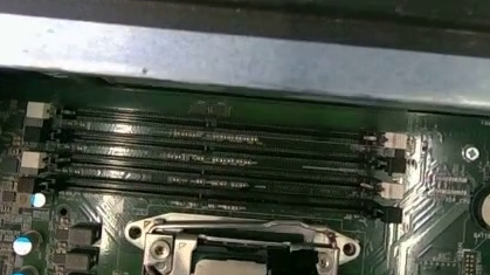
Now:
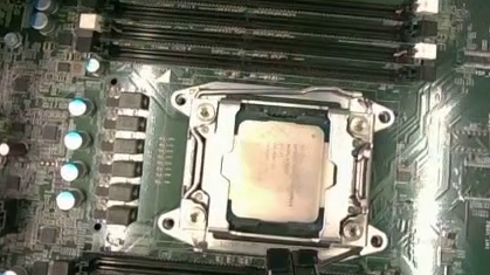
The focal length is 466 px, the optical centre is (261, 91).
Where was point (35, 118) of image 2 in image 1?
out of view
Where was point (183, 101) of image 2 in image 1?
[137, 233]
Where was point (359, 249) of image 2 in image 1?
out of view
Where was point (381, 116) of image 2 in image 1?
[346, 248]
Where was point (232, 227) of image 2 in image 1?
out of view
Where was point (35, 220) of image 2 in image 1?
out of view
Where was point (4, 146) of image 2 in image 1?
out of view
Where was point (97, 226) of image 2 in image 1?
out of view
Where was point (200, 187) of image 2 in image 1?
out of view
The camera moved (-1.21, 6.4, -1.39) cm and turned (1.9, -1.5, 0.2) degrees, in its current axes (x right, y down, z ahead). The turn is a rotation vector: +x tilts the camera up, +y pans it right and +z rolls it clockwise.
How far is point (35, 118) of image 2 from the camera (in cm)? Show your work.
Match in image 1: out of view, so can't triangulate
Depth ~ 21.3 cm
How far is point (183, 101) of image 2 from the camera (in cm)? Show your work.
Match in image 1: (137, 233)
Lens distortion: small
Without the rotation = (137, 233) rotated by (-1.9, 1.5, -0.2) degrees = (149, 249)
Shift in y = 249 - 101 = 148 px
Pixels from centre = 249 - 91 = 158 px
Depth = (focal length * move down - pixels from centre * move ahead) / shift = (466 * 6.4 - 158 * (-1.39)) / 148 = (2982.4 - (-219.62)) / 148 = 3202.02 / 148 = 21.6 cm
